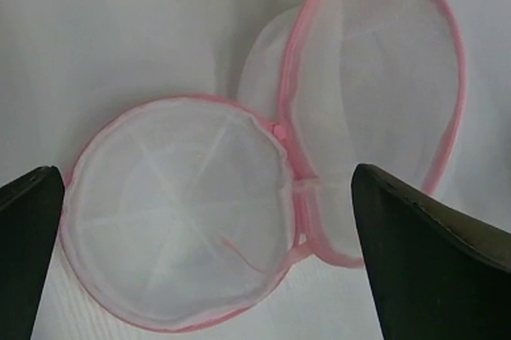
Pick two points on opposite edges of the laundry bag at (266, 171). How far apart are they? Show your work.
Real size ≈ 27.3 cm
Edges: (90, 293), (460, 39)
Size in pixels = √((460 - 90)² + (293 - 39)²) = 449 px
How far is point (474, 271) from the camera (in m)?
0.08
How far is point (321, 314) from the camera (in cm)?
39.0
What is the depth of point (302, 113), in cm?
36.1
